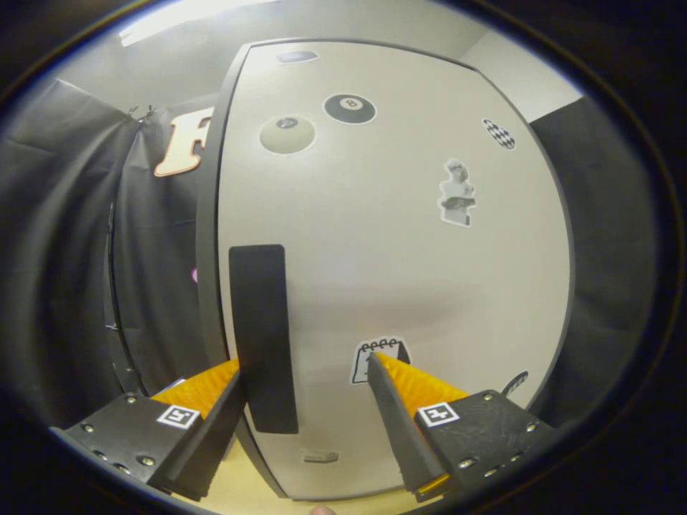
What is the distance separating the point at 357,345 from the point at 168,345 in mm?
664

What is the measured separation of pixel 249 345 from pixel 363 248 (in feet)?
0.321

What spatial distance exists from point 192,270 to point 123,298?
0.284m

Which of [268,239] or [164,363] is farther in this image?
[164,363]

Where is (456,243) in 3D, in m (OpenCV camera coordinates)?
(0.090, -0.013, 0.170)

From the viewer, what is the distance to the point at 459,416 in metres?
0.064

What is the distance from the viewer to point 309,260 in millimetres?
146

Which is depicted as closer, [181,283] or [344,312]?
[344,312]

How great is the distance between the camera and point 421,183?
0.168m

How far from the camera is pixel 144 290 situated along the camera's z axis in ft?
1.629

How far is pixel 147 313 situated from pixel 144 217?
34.0 cm

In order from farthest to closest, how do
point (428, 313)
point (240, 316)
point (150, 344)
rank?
point (150, 344)
point (428, 313)
point (240, 316)

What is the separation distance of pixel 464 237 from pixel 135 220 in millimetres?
816

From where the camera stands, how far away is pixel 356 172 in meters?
0.158

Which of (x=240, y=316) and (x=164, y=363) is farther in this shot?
(x=164, y=363)

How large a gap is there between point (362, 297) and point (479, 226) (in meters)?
0.125

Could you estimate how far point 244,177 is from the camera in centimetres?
14.3

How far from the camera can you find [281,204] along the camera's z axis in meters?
0.146

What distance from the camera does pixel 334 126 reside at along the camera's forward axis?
0.159 m

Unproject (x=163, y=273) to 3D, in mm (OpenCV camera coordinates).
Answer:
(-502, 47, 517)

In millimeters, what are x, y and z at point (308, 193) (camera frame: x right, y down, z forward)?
(-22, -49, 150)

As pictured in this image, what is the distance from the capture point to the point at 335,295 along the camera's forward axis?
0.148 m

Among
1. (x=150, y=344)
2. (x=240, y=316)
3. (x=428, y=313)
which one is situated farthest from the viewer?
(x=150, y=344)
